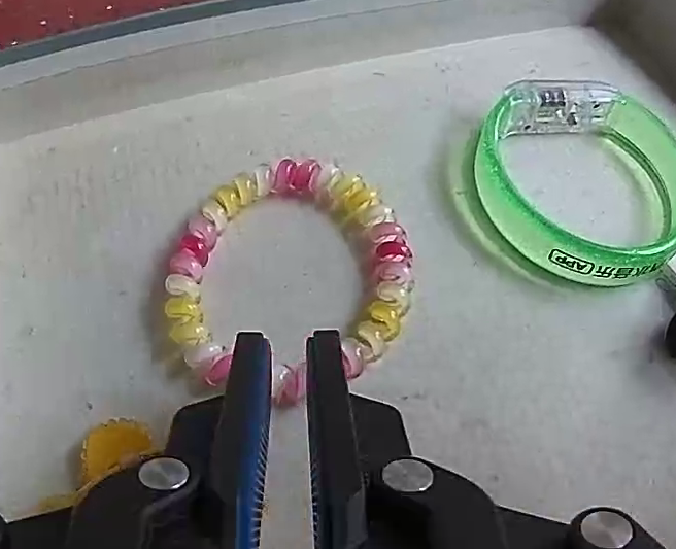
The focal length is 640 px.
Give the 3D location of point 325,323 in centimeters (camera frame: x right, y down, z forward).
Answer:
(-0.3, 1.3, 16.3)

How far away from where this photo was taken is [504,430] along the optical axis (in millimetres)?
152

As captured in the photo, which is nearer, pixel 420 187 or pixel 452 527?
pixel 452 527

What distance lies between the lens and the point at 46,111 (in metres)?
0.19

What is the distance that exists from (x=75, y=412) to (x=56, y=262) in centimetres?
4.7

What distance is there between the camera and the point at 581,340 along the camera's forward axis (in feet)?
0.54

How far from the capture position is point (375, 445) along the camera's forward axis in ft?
0.32

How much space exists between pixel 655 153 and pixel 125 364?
179mm

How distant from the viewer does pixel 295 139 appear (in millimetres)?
198

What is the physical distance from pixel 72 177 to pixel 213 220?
0.05m

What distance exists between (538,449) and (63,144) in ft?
0.56

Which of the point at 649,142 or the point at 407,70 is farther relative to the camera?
the point at 407,70

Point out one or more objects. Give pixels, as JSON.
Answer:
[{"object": "green bangle", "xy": [580, 262]}, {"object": "cord", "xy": [111, 452]}]

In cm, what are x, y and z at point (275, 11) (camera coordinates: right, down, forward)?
(-2.0, -8.5, 19.4)

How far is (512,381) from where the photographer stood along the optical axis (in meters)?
0.16

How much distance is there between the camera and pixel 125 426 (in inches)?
5.46

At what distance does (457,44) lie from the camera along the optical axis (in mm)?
231

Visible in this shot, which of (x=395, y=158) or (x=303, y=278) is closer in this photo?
(x=303, y=278)
